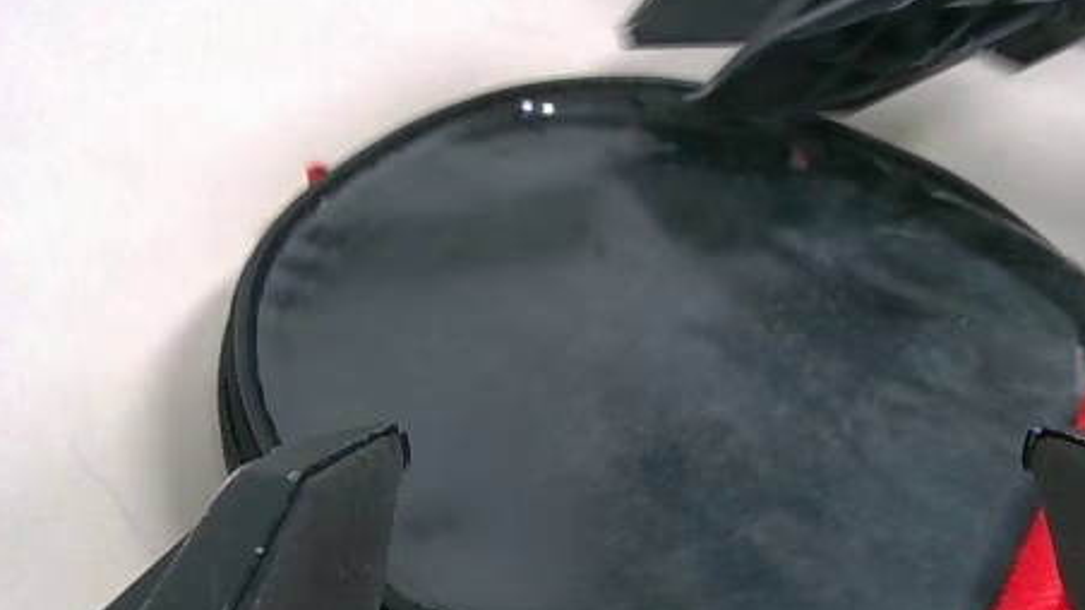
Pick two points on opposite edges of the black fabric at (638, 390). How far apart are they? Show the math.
True size: about 14.9 cm
Edges: (278, 227), (1010, 560)
Apparent size = sqrt((1010 - 278)^2 + (560 - 227)^2) = 804 px
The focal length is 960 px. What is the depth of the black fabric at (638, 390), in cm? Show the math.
Depth = focal length * true size / apparent size = 960 * 14.9 / 804 = 17.8 cm
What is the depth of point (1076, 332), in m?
0.207
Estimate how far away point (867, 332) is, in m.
0.194
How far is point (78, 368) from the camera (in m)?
0.170
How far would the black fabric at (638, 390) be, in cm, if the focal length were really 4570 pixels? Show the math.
Depth = focal length * true size / apparent size = 4570 * 14.9 / 804 = 84.7 cm
